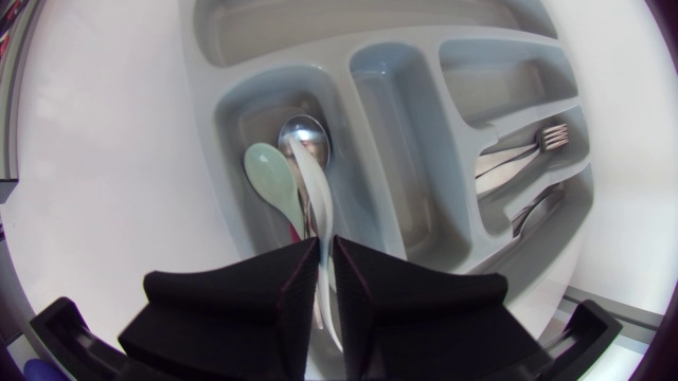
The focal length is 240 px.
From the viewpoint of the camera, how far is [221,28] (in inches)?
4.93

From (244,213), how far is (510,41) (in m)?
0.208

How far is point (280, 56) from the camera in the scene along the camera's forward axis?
0.324 ft

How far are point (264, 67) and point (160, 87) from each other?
0.271ft

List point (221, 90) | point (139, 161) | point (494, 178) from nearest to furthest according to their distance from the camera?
point (221, 90) → point (139, 161) → point (494, 178)

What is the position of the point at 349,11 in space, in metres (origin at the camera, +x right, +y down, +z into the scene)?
(0.014, -0.120, 0.142)

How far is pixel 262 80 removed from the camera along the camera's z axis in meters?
0.104

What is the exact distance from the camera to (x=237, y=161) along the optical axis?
11.9 cm

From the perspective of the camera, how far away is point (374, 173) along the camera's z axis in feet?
0.349

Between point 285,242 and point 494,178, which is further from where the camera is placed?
point 494,178

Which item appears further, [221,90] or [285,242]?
[285,242]

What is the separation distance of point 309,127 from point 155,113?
0.101 m

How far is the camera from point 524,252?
155 millimetres

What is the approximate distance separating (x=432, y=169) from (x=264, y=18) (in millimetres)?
144

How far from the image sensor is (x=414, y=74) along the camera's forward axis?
11.5 cm

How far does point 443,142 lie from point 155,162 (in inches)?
6.58

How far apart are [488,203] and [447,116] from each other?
9.4cm

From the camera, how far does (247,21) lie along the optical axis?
128 mm

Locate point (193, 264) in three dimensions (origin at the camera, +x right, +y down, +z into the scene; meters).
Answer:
(-0.085, 0.054, 0.127)

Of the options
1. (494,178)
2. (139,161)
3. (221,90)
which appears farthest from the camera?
(494,178)

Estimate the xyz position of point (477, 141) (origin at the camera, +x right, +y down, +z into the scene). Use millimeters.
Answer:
(80, -20, 112)

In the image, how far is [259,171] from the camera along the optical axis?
12.0 centimetres

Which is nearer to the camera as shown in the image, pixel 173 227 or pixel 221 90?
pixel 221 90
